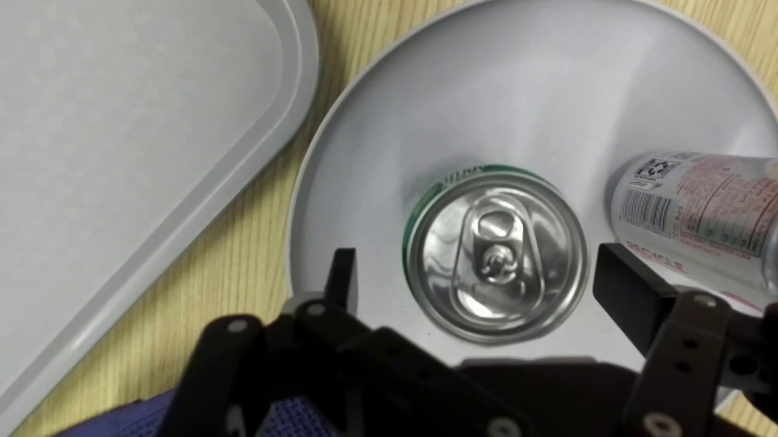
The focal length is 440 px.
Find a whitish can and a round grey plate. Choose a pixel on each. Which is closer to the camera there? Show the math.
Whitish can: pixel (695, 199), depth: about 17.5 cm
Round grey plate: pixel (552, 87), depth: about 22.4 cm
Comparison: 17.5 < 22.4
Closer: whitish can
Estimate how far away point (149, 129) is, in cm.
22.5
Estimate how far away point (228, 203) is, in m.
0.22
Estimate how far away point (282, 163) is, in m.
0.23
